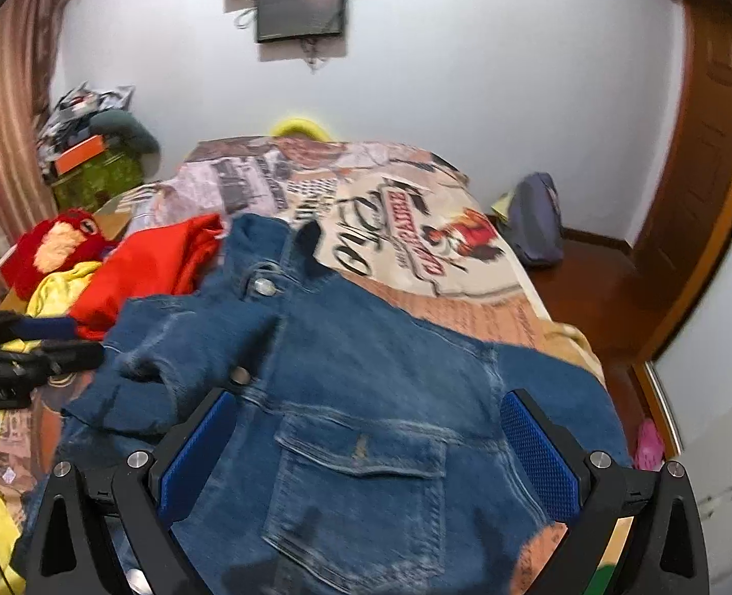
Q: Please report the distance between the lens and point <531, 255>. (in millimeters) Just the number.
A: 1292
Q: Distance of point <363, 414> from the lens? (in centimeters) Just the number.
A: 25
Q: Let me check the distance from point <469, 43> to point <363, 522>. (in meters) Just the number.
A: 1.59
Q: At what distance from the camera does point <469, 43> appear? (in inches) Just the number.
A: 39
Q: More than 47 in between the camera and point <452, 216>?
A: no
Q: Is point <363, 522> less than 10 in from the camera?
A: yes
